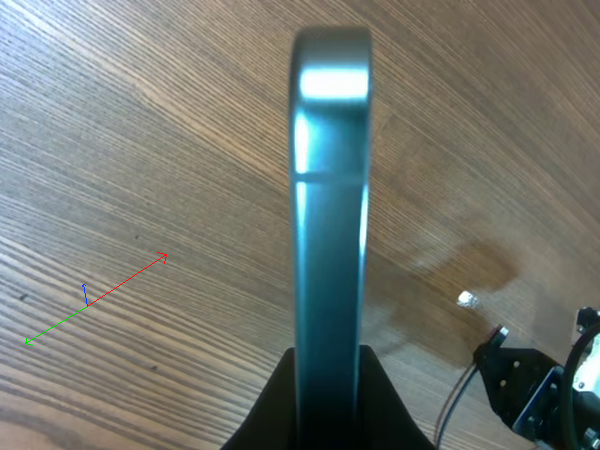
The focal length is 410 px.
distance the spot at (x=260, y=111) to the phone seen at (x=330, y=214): 26 cm.
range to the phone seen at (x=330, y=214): 5 cm.
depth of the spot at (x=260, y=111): 30 cm.
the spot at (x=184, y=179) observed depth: 30 cm.
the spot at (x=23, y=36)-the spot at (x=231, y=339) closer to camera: The spot at (x=23, y=36).
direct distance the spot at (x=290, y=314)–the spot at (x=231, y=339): 5 cm.
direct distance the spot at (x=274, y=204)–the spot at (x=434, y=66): 17 cm.
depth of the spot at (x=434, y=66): 33 cm.
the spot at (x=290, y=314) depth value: 34 cm.
